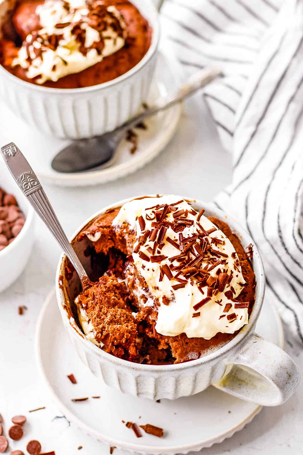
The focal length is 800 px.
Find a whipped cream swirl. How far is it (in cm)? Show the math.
Position in the image: (186, 267)
Edges: (144, 199), (230, 333)
Apparent size = √((230 - 144)² + (333 - 199)²) = 159 px
Actual size ≈ 7.7 cm
Distance = focal length · actual size / apparent size = 800 · 7.7 / 159 = 38.7 cm
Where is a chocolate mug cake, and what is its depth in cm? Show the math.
Position in the image: (163, 282)
Edges: (65, 273), (254, 292)
Apparent size = √((254 - 65)² + (292 - 273)²) = 190 px
Actual size ≈ 9.3 cm
Distance = focal length · actual size / apparent size = 800 · 9.3 / 190 = 39.2 cm
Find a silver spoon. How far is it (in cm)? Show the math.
Position in the image: (112, 139)
Edges: (56, 170), (219, 69)
Apparent size = √((219 - 56)² + (170 - 69)²) = 192 px
Actual size ≈ 12.9 cm
Distance = focal length · actual size / apparent size = 800 · 12.9 / 192 = 53.8 cm
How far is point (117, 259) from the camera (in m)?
0.42
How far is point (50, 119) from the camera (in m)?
0.52
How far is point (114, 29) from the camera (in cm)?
50.4
